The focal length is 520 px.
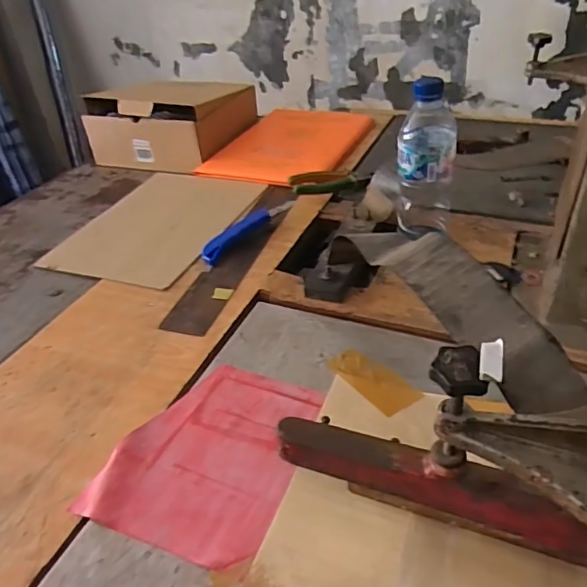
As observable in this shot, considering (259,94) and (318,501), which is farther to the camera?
(259,94)

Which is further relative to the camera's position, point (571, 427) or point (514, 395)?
point (514, 395)

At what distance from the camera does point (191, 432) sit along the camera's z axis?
0.488 meters

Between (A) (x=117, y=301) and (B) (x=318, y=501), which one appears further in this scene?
(A) (x=117, y=301)

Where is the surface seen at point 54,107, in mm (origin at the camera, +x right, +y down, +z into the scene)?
(-1012, -791, 2199)

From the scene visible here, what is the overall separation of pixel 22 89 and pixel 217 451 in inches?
81.34

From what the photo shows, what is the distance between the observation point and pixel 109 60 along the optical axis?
6.698 feet

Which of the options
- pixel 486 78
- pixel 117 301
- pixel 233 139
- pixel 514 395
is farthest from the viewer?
pixel 486 78

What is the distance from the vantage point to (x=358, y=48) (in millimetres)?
1623

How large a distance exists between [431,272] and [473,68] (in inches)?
52.00

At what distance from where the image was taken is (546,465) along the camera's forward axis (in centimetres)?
30.8

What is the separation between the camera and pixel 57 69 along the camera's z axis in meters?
2.057

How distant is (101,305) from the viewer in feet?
2.137

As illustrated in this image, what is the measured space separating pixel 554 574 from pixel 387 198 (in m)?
0.506

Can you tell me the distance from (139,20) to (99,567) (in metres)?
2.010

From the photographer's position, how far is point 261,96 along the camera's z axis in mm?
1838

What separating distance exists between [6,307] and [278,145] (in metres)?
0.578

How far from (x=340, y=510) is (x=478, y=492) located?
0.113 m

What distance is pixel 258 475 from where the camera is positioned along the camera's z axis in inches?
17.62

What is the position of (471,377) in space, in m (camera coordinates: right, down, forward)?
(0.102, 0.048, 0.298)

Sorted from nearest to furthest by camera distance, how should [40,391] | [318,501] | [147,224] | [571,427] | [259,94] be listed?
[571,427] → [318,501] → [40,391] → [147,224] → [259,94]

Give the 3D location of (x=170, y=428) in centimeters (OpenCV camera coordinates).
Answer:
(-11.8, 12.9, 49.4)

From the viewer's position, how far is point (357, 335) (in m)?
0.589
